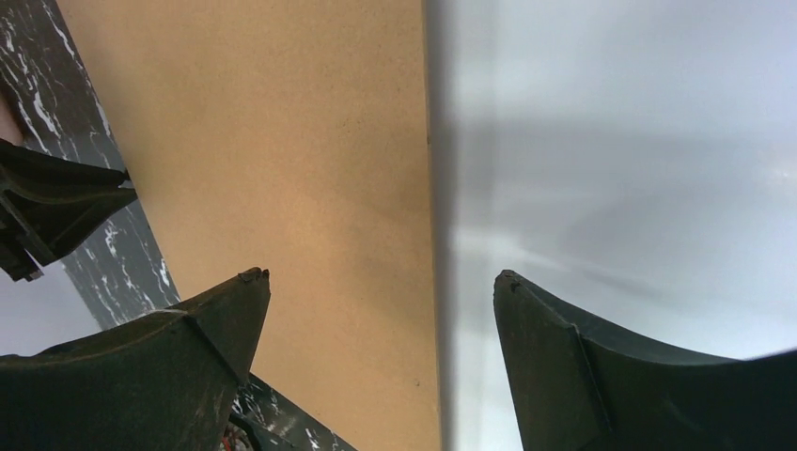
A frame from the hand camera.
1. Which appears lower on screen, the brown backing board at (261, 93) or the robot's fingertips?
The robot's fingertips.
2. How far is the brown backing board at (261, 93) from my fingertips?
Approximately 110 mm.
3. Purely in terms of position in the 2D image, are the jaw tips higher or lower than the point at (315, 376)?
Higher.
